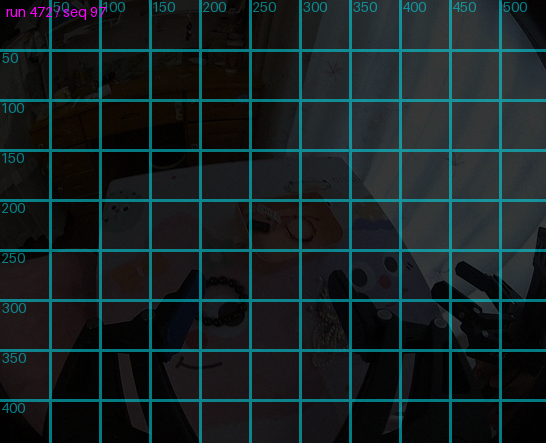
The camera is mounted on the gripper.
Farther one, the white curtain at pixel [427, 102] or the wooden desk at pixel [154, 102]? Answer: The wooden desk.
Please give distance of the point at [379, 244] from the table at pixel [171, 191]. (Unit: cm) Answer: 49.1 cm.
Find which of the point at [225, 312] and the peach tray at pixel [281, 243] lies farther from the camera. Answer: The peach tray at pixel [281, 243].
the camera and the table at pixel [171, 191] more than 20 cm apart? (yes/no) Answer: Yes.
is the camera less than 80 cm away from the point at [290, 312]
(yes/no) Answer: Yes.
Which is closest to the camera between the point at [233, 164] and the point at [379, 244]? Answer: The point at [379, 244].
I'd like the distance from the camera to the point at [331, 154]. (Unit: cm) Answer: 69.3 cm.
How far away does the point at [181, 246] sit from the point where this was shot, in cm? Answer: 35.4 cm.
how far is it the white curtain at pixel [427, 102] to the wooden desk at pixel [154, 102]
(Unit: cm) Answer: 94.0 cm.
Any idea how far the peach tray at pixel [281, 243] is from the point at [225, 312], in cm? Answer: 16.5 cm.
